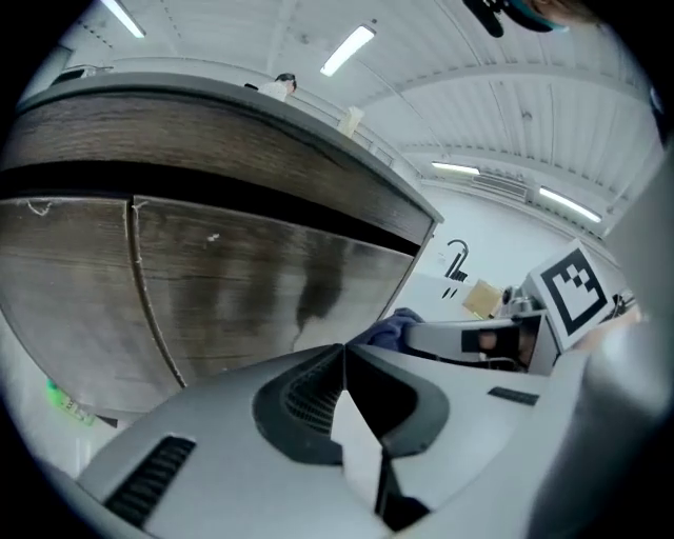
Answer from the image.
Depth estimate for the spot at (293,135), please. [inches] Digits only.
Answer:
3.9
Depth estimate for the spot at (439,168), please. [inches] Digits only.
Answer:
140.9
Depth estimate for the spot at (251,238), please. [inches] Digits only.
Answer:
5.1
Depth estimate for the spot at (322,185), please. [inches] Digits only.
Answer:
5.3
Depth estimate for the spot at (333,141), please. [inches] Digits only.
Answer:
4.5
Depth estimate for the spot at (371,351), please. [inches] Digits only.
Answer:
3.6
